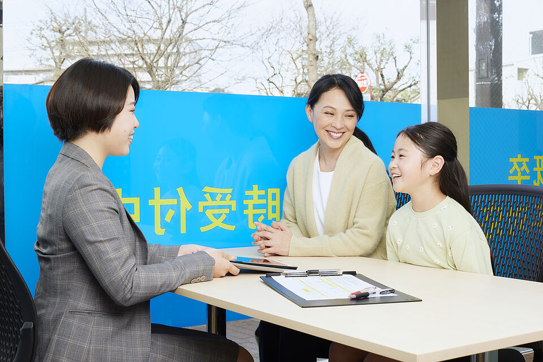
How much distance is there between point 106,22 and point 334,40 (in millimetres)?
1300

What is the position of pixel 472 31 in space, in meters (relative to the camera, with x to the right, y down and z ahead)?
(1.20, -0.89, 3.34)

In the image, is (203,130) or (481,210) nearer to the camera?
(481,210)

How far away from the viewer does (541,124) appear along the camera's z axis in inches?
136

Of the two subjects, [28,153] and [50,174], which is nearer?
[50,174]

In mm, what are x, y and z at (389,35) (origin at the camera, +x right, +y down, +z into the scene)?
(702, -863, 3312)

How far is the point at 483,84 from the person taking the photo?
3.37 meters

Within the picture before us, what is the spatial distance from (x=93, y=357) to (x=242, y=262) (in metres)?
0.52

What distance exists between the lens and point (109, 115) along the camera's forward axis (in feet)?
4.94

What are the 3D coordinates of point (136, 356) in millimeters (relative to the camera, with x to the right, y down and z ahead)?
(-334, 432, 1379)

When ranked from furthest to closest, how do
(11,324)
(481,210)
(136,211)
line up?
(136,211), (481,210), (11,324)

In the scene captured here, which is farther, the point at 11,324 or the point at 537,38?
the point at 537,38

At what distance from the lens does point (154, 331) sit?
5.32 feet

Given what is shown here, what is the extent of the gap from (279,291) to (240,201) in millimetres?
1380

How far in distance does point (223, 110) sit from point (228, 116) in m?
0.04

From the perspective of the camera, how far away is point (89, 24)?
2.47 meters

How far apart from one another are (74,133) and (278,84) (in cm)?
158

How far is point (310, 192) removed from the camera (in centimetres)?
227

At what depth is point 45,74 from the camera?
7.54 feet

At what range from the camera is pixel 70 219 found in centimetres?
132

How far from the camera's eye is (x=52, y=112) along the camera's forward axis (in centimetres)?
151

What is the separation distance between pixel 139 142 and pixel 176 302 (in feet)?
2.46

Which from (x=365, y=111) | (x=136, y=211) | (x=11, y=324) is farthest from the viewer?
(x=365, y=111)
